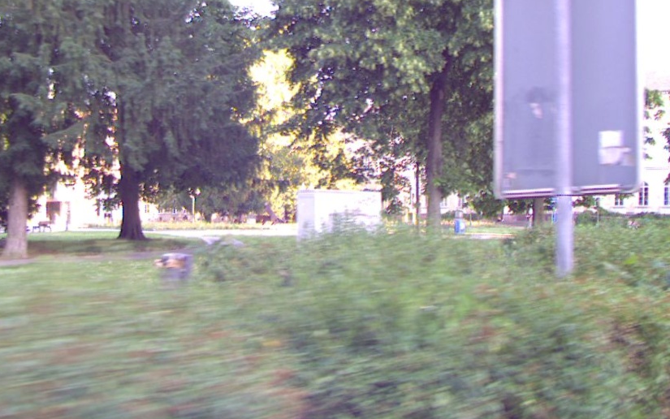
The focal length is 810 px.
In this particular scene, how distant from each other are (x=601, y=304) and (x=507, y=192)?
1.55m

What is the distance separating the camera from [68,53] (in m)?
16.9

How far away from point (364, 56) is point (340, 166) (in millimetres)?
4829

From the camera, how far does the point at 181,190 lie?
33.1m

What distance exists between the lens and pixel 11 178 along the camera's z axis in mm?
20378

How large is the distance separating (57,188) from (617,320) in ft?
76.2

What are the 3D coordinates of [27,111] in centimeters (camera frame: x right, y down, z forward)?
(-732, -224, 1845)

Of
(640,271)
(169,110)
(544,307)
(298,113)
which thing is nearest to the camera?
(544,307)

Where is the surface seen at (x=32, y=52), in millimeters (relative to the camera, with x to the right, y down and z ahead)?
(-7228, -3620, 18610)

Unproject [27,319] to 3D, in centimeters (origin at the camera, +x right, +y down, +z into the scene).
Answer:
(-374, 128, 940)

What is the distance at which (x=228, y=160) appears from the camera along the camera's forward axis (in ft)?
68.9

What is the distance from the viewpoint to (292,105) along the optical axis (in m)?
21.1

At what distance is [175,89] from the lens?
18.6 metres

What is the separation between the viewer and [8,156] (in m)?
19.5

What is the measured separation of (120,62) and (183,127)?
2.10m

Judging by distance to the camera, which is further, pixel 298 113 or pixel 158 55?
pixel 298 113

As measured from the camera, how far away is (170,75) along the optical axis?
20.4 m

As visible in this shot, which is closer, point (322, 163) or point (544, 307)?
point (544, 307)

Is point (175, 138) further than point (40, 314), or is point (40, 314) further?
point (175, 138)

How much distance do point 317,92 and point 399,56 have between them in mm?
4970

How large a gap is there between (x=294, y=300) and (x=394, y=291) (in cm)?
65

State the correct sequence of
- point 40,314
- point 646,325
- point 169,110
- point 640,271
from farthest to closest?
1. point 169,110
2. point 40,314
3. point 640,271
4. point 646,325

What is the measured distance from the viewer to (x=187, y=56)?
20007 millimetres
